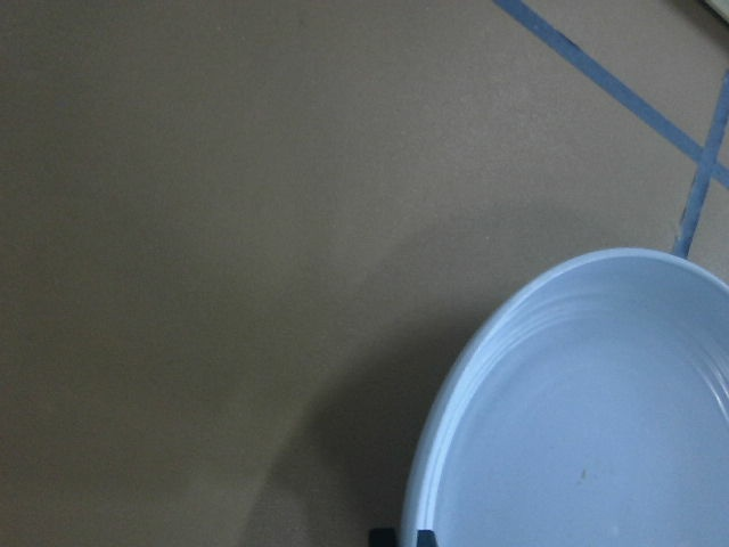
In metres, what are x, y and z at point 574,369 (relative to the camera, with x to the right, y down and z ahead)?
(0.085, 0.038, 0.214)

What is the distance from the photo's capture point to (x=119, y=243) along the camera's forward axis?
0.532 feet

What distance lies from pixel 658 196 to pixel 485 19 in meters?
0.114

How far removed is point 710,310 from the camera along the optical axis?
0.725 feet

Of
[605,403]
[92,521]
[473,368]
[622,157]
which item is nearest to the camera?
[92,521]

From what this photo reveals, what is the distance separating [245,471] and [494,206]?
0.135m

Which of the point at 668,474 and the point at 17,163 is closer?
the point at 17,163

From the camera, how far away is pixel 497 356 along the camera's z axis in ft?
0.652

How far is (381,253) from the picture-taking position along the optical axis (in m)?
0.193

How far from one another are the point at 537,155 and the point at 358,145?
8.0cm

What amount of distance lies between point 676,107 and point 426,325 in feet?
0.562

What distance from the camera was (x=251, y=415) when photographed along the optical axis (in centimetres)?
17.1

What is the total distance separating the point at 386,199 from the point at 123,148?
0.293 feet

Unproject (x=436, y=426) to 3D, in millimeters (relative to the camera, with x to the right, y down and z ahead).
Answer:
(25, 53, 187)

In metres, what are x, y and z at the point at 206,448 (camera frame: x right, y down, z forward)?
(-0.049, 0.054, 0.165)

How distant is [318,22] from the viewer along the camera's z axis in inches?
7.56

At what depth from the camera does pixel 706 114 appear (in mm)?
262

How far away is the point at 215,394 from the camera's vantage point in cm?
16.8

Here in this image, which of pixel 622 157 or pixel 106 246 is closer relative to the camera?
pixel 106 246

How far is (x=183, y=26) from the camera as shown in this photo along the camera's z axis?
0.575 feet

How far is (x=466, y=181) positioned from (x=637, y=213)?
89mm

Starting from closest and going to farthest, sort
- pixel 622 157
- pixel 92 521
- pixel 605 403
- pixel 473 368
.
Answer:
pixel 92 521 → pixel 473 368 → pixel 605 403 → pixel 622 157
